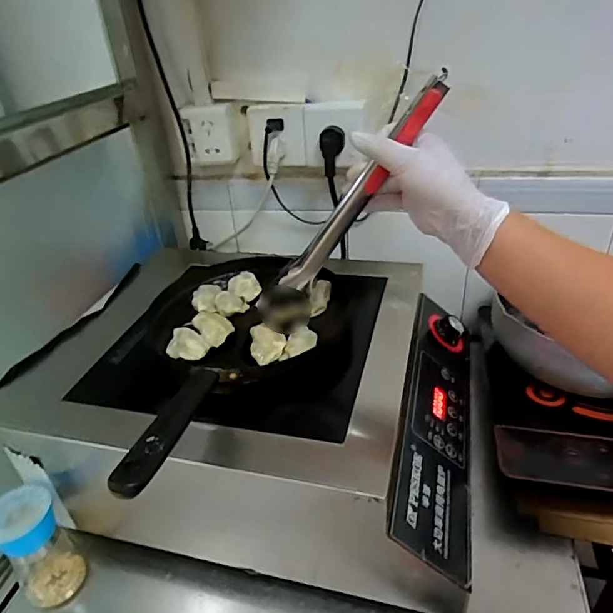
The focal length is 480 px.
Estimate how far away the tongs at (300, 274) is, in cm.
49.3
